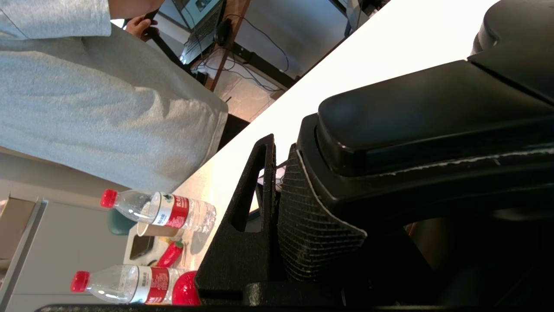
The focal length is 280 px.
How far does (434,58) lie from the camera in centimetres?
32.5

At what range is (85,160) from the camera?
69.1 cm

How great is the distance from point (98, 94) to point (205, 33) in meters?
0.668

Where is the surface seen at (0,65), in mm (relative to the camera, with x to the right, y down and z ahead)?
(-508, -175, 511)

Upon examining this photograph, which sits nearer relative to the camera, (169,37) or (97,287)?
(97,287)

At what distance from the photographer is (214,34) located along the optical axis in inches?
41.41

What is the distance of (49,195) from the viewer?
1878 millimetres

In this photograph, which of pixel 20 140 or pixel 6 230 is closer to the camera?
pixel 20 140

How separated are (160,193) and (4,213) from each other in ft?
5.833

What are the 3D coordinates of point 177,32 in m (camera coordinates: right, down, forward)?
(-0.544, -0.699, 1.523)

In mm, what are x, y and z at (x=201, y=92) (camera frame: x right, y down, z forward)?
(-203, -182, 750)

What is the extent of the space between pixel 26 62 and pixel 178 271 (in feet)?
1.624

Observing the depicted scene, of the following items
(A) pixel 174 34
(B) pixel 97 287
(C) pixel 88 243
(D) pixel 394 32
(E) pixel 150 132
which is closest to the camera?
(D) pixel 394 32

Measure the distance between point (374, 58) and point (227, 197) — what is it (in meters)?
0.379

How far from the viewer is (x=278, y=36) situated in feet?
5.318

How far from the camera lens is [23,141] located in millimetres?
625

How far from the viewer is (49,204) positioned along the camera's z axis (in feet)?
5.947

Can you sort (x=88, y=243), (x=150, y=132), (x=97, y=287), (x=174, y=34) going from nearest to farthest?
(x=97, y=287), (x=150, y=132), (x=174, y=34), (x=88, y=243)

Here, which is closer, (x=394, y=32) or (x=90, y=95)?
(x=394, y=32)

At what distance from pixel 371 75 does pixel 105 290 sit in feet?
1.801

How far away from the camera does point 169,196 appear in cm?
54.3

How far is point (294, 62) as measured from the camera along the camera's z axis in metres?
1.774

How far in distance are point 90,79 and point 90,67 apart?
0.083ft
